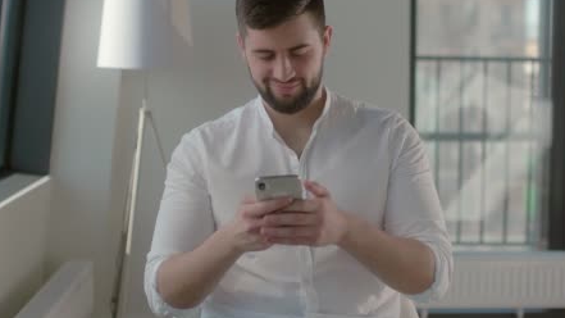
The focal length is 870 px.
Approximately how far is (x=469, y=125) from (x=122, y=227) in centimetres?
183

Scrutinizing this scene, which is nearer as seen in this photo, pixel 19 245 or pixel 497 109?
pixel 19 245

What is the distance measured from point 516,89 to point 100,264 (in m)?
2.22

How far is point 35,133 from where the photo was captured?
3.79m

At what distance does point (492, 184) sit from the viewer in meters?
4.56

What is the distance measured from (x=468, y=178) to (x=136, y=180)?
1.82 meters

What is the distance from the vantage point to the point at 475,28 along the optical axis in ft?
14.2

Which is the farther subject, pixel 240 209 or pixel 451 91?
pixel 451 91

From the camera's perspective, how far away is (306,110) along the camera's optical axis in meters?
2.03

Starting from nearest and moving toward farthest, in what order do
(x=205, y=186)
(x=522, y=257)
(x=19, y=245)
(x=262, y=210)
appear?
1. (x=262, y=210)
2. (x=205, y=186)
3. (x=19, y=245)
4. (x=522, y=257)

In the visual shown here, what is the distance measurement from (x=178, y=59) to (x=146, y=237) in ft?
3.11

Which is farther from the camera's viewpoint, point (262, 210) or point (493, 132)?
point (493, 132)

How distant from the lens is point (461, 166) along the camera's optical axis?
181 inches

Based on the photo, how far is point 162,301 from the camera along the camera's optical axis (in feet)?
5.98

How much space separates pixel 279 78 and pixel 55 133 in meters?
2.24

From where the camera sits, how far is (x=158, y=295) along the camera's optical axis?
1818mm

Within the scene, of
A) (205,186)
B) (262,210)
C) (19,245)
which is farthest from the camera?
(19,245)

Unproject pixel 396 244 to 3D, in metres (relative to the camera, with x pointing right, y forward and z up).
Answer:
(0.23, 1.73, -0.17)

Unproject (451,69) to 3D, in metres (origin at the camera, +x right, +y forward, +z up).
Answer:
(0.86, 4.38, 0.45)

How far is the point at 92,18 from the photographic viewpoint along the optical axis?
3846 mm

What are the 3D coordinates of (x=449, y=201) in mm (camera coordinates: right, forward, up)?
(867, 4518, -224)

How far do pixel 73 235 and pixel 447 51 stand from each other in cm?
201

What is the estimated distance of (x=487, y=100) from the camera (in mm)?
4457
